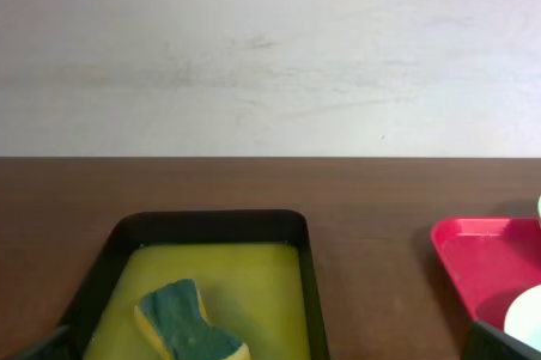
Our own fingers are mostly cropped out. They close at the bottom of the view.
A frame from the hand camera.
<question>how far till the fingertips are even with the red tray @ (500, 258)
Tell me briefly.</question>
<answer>About 26.0 centimeters, forward only.</answer>
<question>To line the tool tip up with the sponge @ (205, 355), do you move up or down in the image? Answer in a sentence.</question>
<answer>Move down in the image.</answer>
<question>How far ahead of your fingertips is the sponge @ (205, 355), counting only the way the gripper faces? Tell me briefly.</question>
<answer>12.1 centimeters in the pointing direction.</answer>
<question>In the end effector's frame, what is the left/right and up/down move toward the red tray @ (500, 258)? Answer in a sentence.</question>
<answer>Shift 23.0 centimeters right and 14.7 centimeters down.</answer>
